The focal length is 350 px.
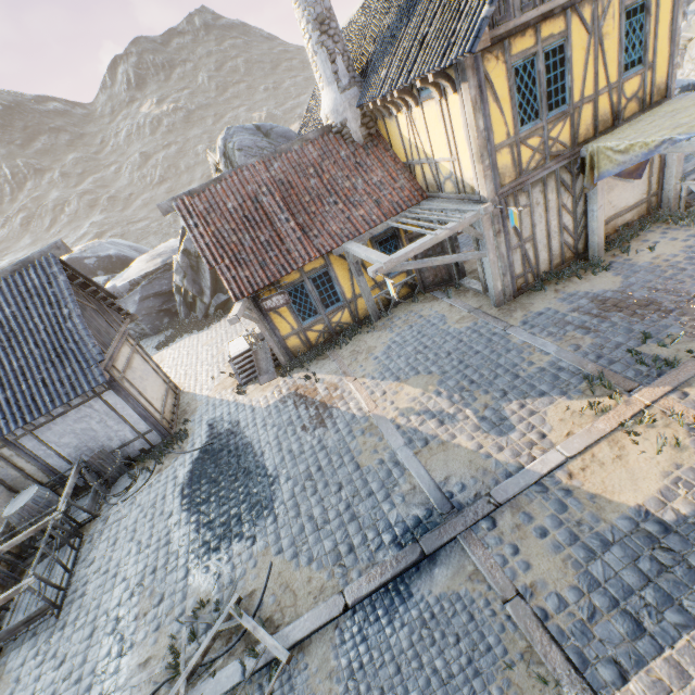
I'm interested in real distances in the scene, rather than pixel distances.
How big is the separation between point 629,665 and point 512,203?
28.2 feet

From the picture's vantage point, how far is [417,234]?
10875 mm

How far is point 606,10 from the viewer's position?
292 inches

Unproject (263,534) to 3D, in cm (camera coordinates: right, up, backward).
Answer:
(-169, -376, -697)

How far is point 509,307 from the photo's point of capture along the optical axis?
31.7ft

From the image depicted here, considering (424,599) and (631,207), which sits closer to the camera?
(424,599)

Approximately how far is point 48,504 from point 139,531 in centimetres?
321

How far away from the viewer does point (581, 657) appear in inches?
159

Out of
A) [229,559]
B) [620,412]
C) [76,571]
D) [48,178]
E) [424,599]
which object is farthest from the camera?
[48,178]

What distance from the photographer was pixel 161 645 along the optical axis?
6016 mm

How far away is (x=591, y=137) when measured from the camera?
859 centimetres

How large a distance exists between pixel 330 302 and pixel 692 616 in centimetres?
975

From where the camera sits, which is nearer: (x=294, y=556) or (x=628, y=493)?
(x=628, y=493)

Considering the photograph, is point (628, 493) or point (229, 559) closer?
point (628, 493)

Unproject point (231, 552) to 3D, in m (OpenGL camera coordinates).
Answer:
(-2.31, -4.09, -6.94)

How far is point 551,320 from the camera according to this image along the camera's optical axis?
339 inches

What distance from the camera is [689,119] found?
7.12 m

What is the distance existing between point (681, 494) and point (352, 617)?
199 inches

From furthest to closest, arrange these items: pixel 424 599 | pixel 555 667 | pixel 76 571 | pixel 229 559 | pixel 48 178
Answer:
1. pixel 48 178
2. pixel 76 571
3. pixel 229 559
4. pixel 424 599
5. pixel 555 667

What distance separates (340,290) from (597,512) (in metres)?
8.44

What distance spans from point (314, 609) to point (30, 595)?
731 cm

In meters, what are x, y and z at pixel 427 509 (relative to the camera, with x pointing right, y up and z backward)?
(1.40, -2.85, -6.09)

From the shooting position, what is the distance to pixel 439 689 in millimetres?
4297
